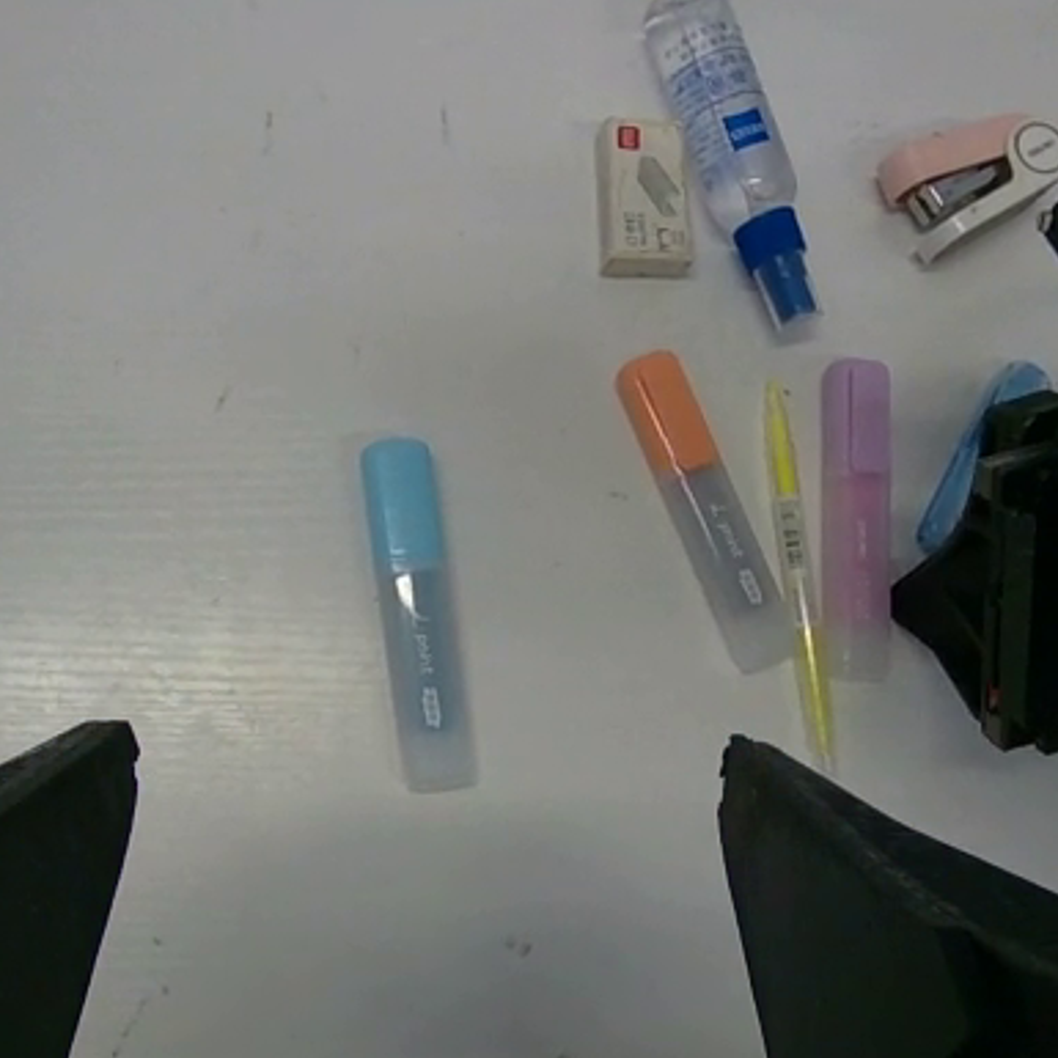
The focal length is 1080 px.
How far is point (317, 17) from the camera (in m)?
0.394
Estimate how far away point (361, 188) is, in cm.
38.7
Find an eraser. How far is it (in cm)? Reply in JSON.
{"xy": [644, 190], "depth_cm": 38.5}
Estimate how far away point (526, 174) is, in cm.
39.7
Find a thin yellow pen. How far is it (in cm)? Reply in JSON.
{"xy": [784, 479], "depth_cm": 39.1}
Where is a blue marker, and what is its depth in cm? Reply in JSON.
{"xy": [405, 529], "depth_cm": 35.7}
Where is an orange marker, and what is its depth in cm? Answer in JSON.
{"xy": [658, 391], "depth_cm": 37.7}
